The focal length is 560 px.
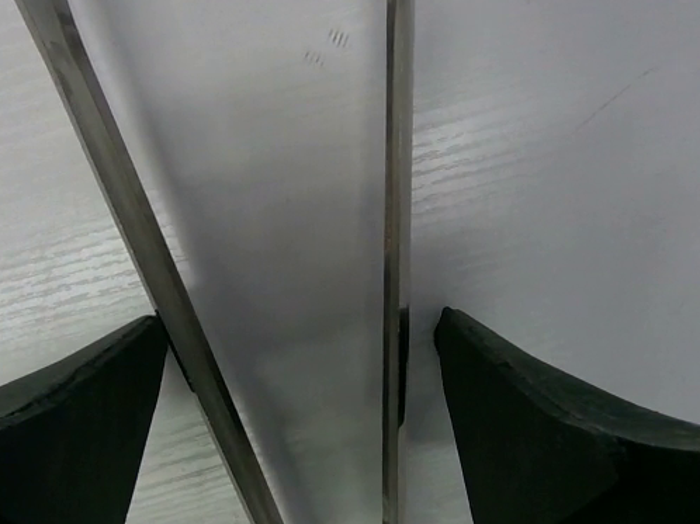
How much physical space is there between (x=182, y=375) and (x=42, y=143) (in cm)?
7.2

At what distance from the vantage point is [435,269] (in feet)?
0.49

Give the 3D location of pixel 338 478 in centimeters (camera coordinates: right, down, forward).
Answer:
(-0.3, 6.1, 15.7)

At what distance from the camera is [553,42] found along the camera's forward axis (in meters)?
0.14

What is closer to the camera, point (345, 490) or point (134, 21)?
point (134, 21)

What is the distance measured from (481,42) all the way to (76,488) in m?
0.13

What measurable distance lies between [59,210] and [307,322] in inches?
2.86

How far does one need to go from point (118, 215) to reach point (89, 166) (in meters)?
0.01

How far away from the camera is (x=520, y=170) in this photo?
0.15 metres

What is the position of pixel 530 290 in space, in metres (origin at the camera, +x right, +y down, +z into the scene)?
(0.048, 0.008, 0.151)

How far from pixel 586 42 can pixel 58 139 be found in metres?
0.14

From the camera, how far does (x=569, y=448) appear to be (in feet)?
0.24

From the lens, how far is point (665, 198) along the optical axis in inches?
5.87

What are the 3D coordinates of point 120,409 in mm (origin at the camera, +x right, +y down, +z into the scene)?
(-47, 30, 112)

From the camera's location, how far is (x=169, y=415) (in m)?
0.15

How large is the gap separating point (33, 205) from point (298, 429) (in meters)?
0.09

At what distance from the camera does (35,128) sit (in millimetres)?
140

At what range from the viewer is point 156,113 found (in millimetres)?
141

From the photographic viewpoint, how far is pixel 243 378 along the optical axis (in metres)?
0.15
